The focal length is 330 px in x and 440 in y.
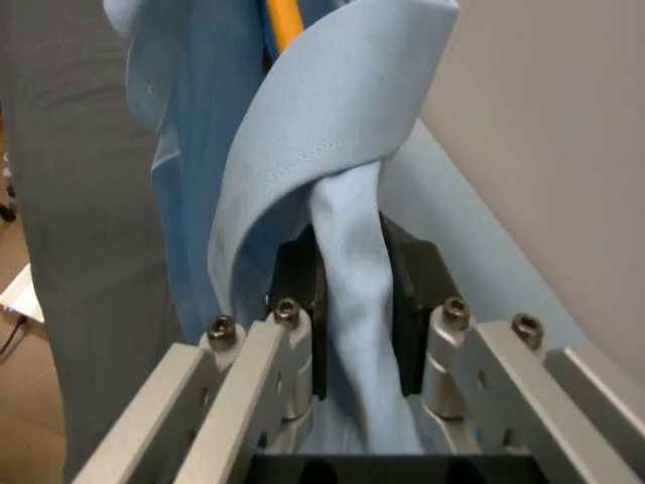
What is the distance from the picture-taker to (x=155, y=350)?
1.703 ft

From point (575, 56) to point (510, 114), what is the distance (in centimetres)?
11.1

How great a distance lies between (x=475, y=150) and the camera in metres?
0.670

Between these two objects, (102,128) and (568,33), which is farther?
(102,128)

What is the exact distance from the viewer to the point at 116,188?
0.639 m

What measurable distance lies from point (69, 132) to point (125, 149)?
98 mm

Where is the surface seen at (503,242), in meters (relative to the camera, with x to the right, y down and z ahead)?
(0.346, 0.006, 0.616)

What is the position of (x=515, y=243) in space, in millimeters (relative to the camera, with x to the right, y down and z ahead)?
(381, 8, 637)

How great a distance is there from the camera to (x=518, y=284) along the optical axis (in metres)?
0.584

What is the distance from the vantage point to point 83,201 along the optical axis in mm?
592

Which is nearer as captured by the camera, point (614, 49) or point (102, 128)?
point (614, 49)

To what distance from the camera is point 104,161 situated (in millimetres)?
658

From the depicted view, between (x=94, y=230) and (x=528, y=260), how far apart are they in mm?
785

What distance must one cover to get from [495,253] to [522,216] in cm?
8.2

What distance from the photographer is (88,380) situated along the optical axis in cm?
45.8

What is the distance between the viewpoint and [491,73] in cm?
60.9

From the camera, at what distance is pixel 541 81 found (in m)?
0.552

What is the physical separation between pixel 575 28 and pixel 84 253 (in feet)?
2.701

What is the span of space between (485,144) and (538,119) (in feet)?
0.323

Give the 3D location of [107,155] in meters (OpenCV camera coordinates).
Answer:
(-0.428, -0.124, 0.666)
